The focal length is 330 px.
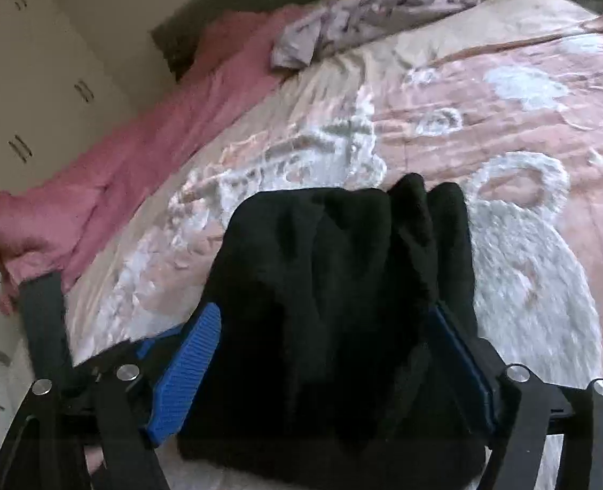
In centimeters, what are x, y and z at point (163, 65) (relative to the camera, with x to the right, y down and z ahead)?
(-111.4, -137.6, 213.2)

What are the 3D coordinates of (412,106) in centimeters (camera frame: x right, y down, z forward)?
(14.9, -18.6, 39.7)

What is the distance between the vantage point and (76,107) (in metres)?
2.001

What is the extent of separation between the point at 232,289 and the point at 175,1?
8.002ft

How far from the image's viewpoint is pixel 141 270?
51.4cm

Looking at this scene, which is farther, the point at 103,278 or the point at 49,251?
the point at 49,251

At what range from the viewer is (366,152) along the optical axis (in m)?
0.372

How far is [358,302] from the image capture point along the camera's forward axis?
199 millimetres

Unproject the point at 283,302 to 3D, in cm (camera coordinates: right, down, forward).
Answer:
(-1.1, 3.6, 20.4)

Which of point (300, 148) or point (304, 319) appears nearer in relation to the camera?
point (304, 319)

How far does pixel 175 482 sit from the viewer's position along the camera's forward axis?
0.689ft

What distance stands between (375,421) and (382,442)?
1.3cm

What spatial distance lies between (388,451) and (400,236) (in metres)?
0.134

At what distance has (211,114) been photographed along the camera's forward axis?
2.829 ft

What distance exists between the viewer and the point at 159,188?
2.833 ft

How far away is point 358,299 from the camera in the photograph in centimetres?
20.0

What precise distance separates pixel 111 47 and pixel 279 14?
175.6 cm

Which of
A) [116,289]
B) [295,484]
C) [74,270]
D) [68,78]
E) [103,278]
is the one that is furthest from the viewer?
[68,78]

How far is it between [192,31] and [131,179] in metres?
1.462

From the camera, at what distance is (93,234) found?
84.1 cm

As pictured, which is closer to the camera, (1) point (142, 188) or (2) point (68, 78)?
(1) point (142, 188)

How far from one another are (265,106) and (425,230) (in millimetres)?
708

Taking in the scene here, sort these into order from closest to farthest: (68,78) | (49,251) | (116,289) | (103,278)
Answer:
(116,289), (103,278), (49,251), (68,78)
